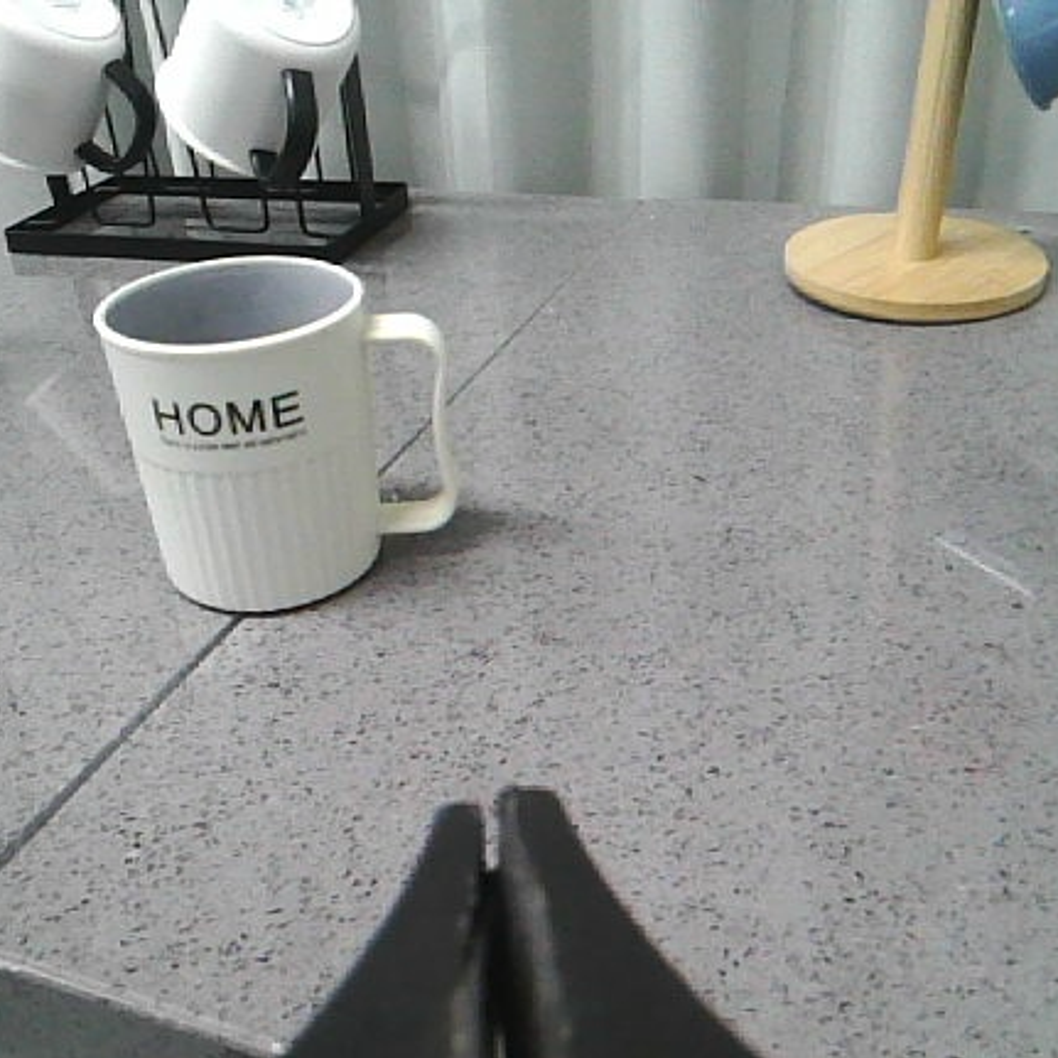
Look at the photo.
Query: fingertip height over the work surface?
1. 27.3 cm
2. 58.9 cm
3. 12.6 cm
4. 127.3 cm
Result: 3
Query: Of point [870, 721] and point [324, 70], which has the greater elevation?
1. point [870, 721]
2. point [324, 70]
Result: 2
